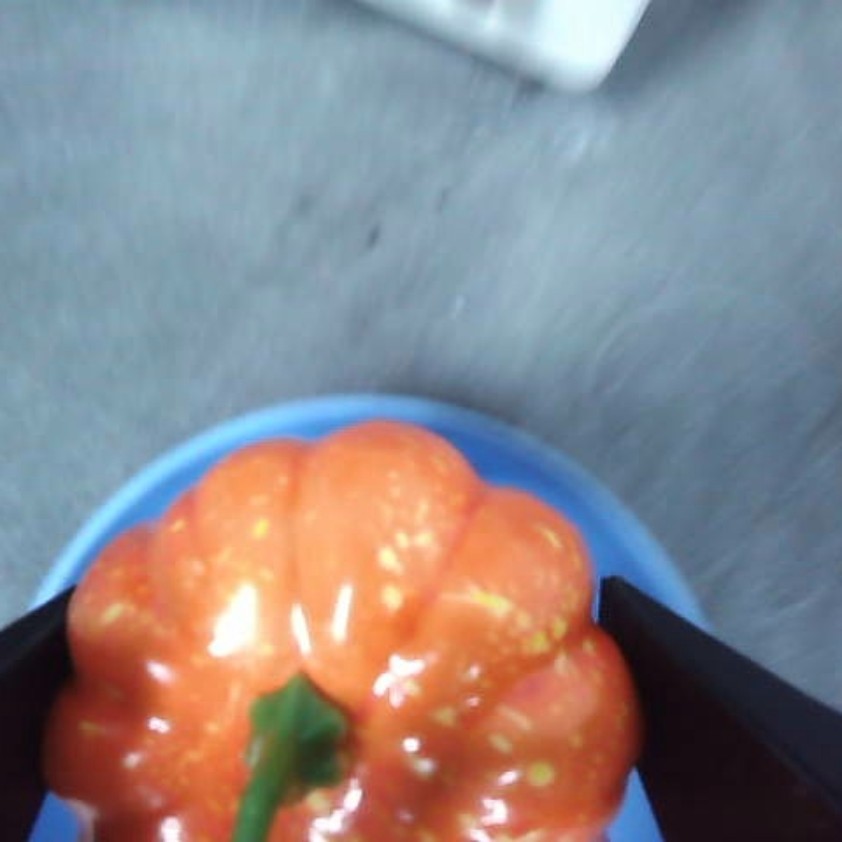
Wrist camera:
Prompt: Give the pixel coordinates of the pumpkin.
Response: (348, 599)

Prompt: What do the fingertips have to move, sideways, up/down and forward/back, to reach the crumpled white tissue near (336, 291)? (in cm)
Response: Not found.

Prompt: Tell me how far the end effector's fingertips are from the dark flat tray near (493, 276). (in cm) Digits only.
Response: Not in frame.

